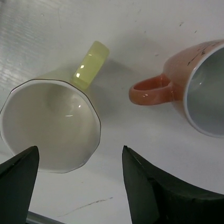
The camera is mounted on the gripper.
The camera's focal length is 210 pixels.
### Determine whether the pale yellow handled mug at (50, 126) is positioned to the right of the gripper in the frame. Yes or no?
No

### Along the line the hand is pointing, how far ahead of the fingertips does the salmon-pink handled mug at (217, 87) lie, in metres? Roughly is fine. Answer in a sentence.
Along where the gripper points, the separation between its tips and the salmon-pink handled mug at (217, 87) is 0.10 m.

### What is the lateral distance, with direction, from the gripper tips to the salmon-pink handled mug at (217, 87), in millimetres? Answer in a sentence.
Lining my fingers up with the salmon-pink handled mug at (217, 87) takes a sideways move of 149 mm right.

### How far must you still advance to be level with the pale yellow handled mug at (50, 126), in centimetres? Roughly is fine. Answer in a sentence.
The approach depth from the fingertips to the pale yellow handled mug at (50, 126) is about 7 cm.

